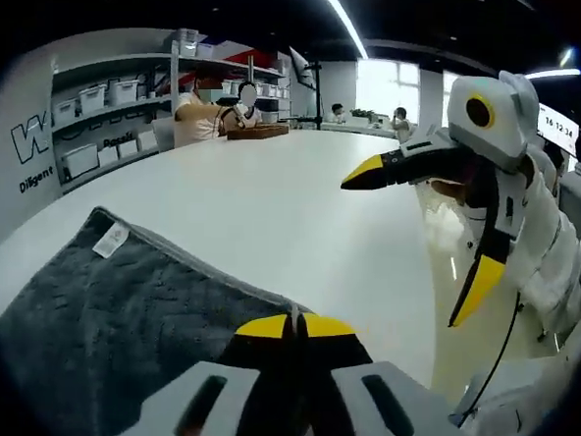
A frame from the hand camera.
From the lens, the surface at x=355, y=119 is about 10 feet away.
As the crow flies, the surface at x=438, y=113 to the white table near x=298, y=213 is 20 feet.
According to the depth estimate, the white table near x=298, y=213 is 1 foot from the camera.
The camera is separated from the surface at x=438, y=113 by 13 feet.
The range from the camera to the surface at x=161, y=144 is 4 feet.
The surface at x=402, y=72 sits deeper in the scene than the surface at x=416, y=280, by 13 feet.
